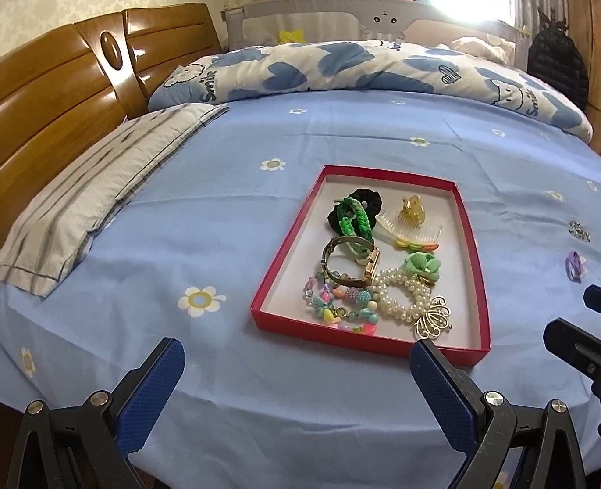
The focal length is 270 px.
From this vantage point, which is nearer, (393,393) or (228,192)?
(393,393)

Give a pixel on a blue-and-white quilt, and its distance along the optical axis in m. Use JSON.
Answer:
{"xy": [353, 70], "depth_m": 0.790}

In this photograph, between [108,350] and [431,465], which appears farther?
[108,350]

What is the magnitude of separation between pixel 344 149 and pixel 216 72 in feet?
2.15

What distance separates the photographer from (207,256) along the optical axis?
1.051ft

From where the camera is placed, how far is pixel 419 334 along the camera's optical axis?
8.44 inches

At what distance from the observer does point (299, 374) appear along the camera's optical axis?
20.1cm

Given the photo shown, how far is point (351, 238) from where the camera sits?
0.956 ft

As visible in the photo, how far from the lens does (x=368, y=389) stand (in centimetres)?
18.6

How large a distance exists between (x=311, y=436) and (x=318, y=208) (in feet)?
0.94

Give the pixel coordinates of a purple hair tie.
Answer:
(574, 264)

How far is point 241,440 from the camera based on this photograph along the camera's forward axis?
0.16 meters

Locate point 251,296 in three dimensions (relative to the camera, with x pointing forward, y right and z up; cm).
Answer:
(26.7, -5.0, -5.3)

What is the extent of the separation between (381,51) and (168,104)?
799 mm

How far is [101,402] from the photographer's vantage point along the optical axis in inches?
2.18

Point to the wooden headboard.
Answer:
[46,102]

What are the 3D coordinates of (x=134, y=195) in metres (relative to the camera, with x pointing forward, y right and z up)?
(0.468, -0.334, 0.104)

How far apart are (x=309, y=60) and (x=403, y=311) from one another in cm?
90.1

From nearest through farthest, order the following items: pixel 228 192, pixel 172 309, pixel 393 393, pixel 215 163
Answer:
pixel 393 393
pixel 172 309
pixel 228 192
pixel 215 163

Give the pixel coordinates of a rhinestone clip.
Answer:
(579,229)

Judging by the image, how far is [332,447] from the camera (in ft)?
0.50

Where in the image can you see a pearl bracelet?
(401, 295)

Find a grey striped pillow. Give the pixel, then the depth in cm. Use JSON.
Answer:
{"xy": [90, 197], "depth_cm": 39.4}
